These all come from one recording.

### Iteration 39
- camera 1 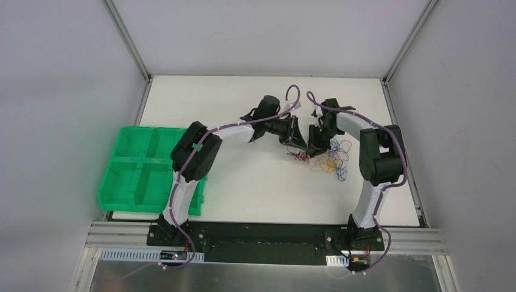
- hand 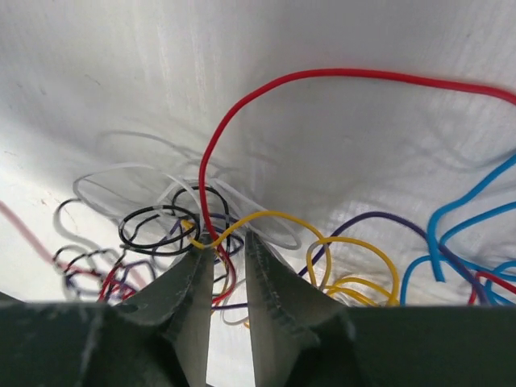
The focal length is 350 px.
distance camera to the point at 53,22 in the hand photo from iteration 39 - 4.3 inches

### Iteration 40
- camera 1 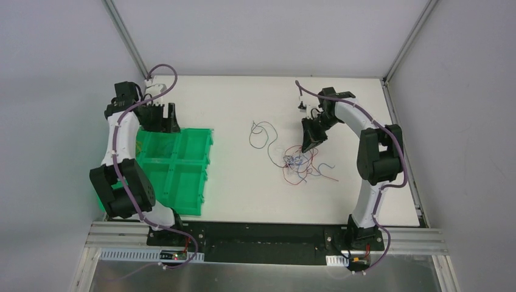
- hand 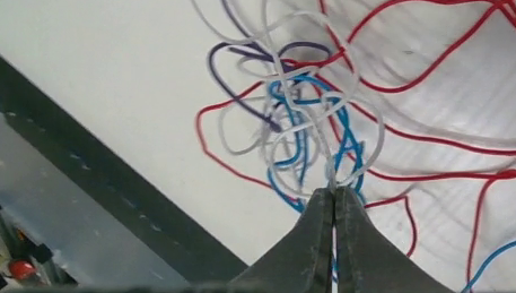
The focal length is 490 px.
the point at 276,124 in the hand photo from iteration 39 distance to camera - 4.3 inches
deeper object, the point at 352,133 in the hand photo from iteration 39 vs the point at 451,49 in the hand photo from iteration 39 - the point at 352,133 in the hand photo from iteration 39
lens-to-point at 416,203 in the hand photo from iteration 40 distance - 8.9 inches
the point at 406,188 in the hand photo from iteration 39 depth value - 4.4 inches
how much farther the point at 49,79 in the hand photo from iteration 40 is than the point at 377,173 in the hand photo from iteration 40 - 7.6 inches
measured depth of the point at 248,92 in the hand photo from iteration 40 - 10.2 inches
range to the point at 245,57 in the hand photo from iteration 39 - 3.8 inches
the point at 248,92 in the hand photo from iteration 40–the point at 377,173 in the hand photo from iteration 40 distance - 3.1 inches
